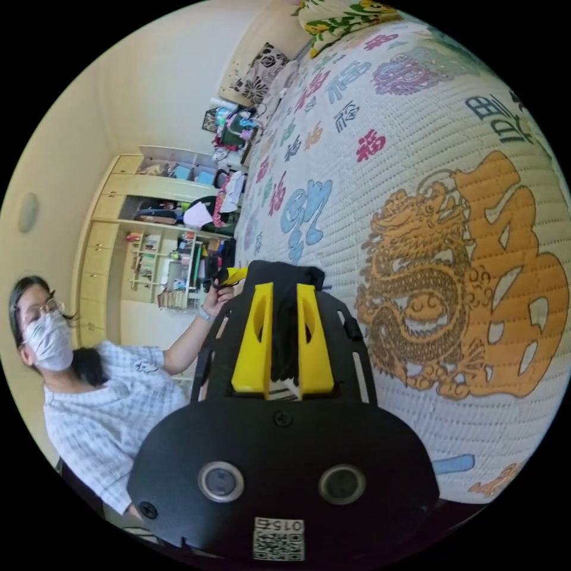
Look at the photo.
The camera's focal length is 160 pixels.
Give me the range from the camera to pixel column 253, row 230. It's 0.6m away.
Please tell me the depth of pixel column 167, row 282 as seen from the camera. Approximately 2.3m.
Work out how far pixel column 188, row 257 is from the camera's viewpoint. It's 2.3m away.
